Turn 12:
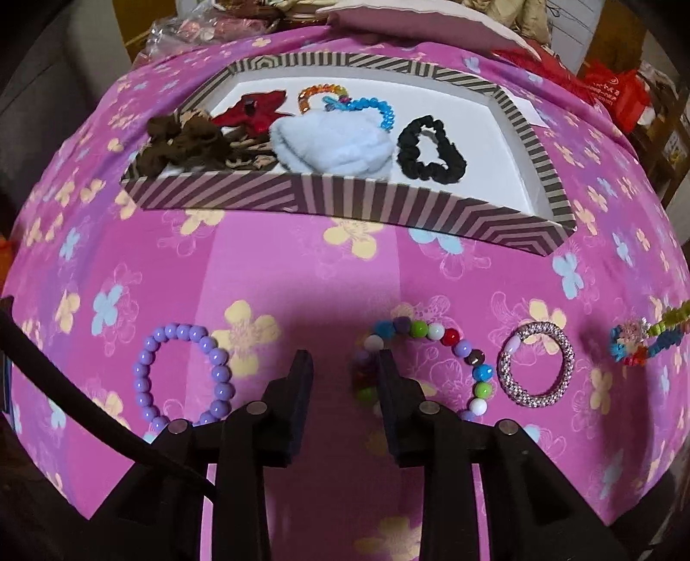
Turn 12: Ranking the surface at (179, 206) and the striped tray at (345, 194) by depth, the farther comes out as the surface at (179, 206).
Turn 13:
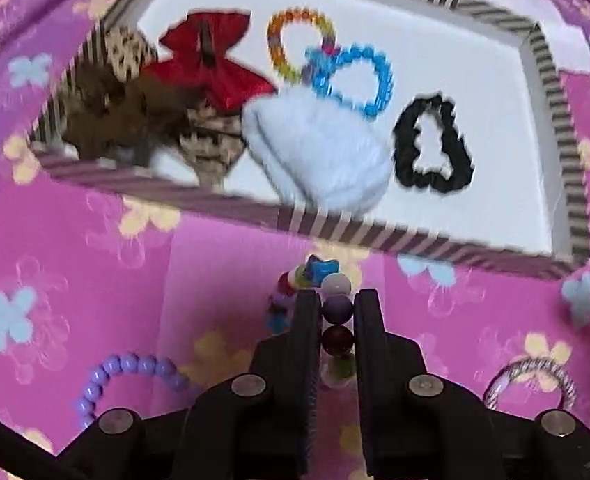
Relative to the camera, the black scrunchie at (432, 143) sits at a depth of 26.9cm.
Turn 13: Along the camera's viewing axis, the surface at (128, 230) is 22.6cm out.
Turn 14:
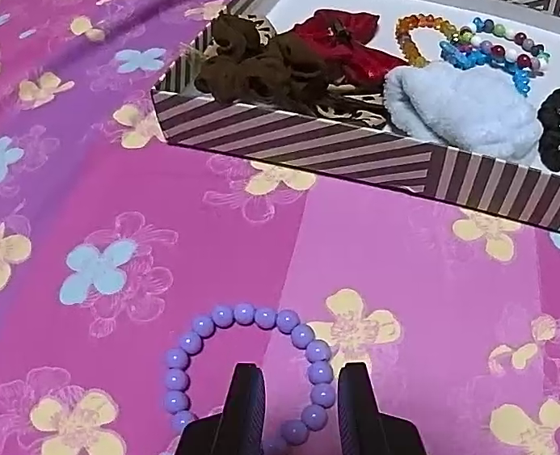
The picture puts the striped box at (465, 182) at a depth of 22.1cm.
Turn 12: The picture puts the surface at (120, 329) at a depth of 13.0cm.
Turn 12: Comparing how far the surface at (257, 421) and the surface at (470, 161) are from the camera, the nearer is the surface at (257, 421).
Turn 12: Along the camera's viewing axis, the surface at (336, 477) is 10.6cm out.
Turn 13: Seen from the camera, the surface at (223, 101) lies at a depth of 23.3cm.
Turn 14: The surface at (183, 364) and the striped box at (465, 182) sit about 15.0cm from each other.
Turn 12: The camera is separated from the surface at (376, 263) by 15.0cm.
